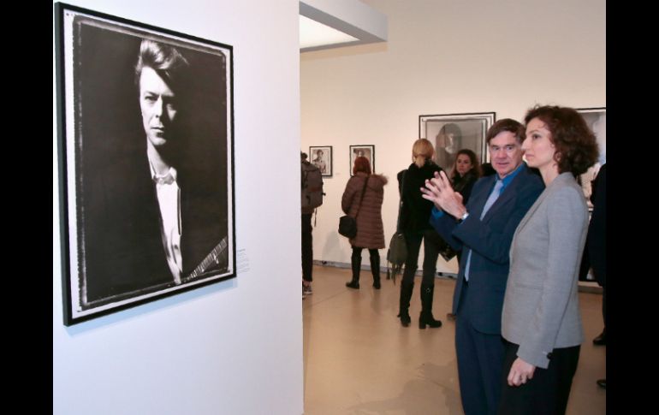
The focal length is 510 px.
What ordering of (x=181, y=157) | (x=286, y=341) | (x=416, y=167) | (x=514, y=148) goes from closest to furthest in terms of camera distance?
(x=181, y=157) → (x=514, y=148) → (x=286, y=341) → (x=416, y=167)

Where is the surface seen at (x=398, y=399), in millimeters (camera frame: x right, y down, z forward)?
(586, 1631, 4328)

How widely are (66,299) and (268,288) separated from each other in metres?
1.47

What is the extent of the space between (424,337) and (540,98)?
4.62 meters

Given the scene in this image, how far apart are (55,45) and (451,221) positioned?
7.80ft

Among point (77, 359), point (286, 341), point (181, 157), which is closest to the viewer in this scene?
point (77, 359)

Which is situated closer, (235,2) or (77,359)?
(77,359)

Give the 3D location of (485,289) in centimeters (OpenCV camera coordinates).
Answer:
(90, 48, 294)

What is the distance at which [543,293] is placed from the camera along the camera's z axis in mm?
2283

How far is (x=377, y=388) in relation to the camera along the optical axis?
455 centimetres

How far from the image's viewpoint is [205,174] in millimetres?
2689

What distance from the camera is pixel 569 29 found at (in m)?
7.92

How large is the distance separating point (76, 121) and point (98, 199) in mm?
330

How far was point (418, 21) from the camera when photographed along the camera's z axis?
9.16 metres

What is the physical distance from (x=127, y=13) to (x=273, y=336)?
2130 mm

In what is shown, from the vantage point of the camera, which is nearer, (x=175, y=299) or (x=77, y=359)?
(x=77, y=359)

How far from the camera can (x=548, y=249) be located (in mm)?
2305

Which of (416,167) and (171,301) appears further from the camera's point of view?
(416,167)

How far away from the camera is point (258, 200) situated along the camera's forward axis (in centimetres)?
318

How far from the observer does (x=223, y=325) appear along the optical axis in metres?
2.96

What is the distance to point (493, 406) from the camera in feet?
9.86

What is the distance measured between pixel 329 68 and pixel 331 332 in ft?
18.9

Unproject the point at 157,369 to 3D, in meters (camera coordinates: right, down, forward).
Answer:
(-0.86, 0.80, 2.53)
